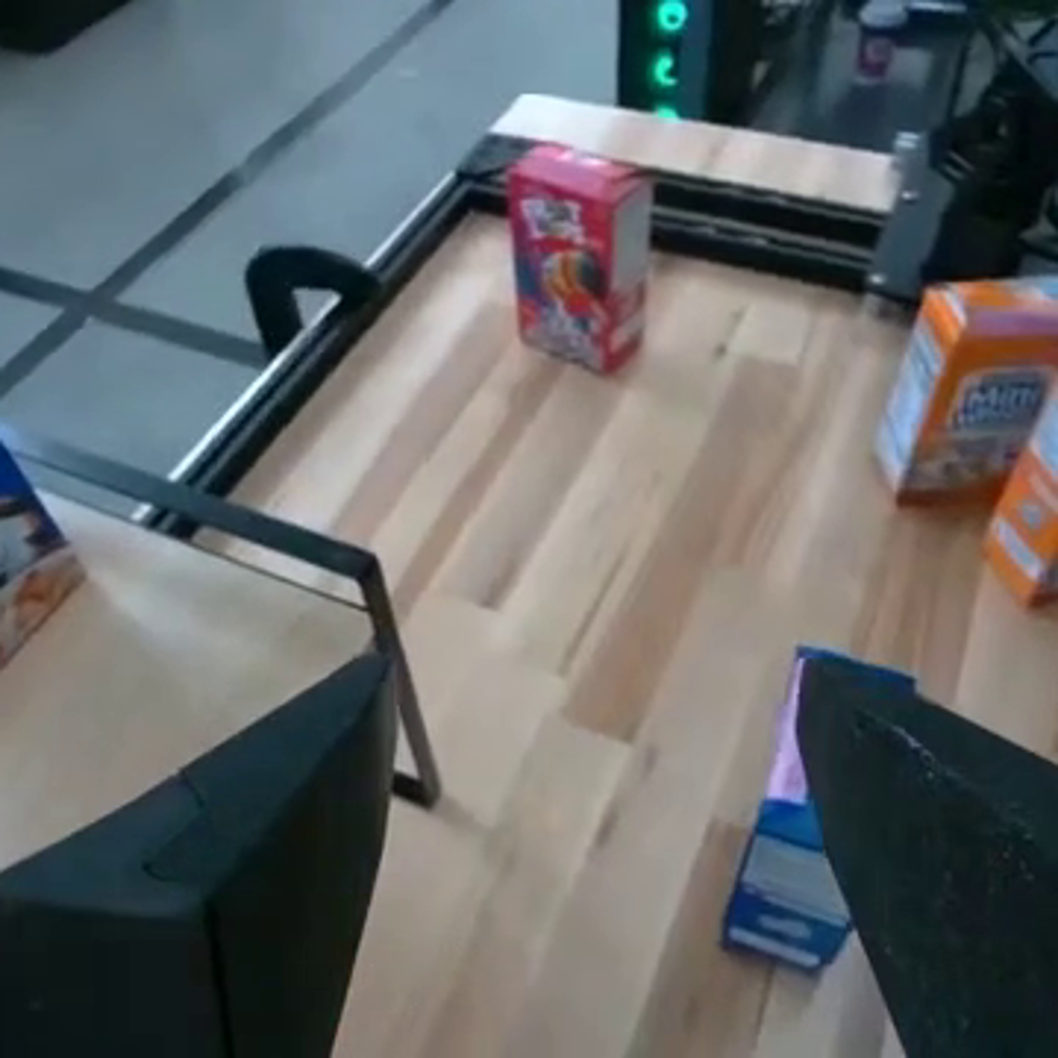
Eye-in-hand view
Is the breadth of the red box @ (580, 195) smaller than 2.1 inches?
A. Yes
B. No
B. No

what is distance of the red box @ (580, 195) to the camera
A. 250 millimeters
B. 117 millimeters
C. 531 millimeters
C. 531 millimeters

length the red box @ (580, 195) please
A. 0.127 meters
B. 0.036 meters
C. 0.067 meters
A. 0.127 meters

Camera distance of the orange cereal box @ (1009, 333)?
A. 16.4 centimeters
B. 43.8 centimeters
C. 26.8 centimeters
B. 43.8 centimeters

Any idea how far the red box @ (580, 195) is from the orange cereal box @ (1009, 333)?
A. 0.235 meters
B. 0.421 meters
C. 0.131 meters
A. 0.235 meters

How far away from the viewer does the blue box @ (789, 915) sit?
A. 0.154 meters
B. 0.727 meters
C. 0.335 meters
C. 0.335 meters

